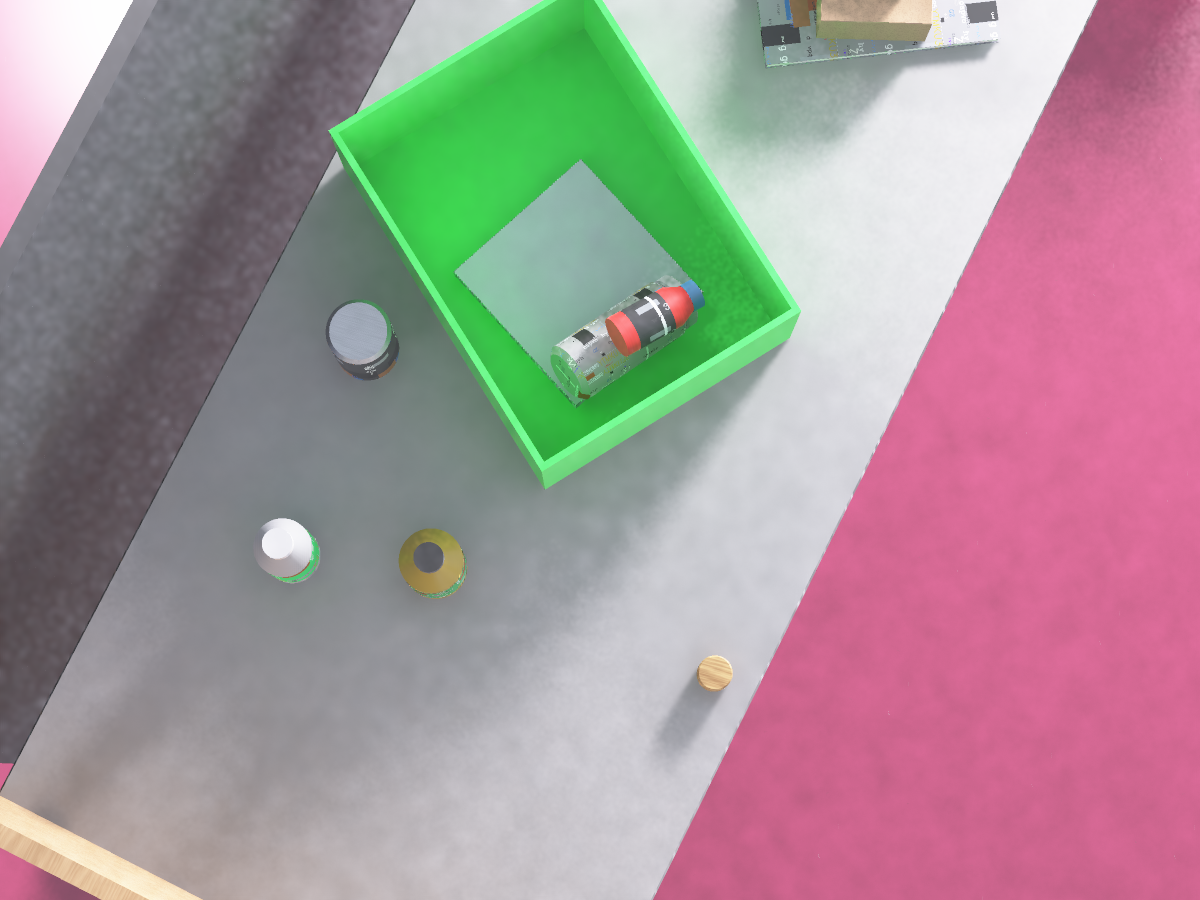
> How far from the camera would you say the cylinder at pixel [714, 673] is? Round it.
Around 10 ft
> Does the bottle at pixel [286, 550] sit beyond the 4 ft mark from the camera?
Yes
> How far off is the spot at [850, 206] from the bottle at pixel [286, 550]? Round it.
Around 2 ft
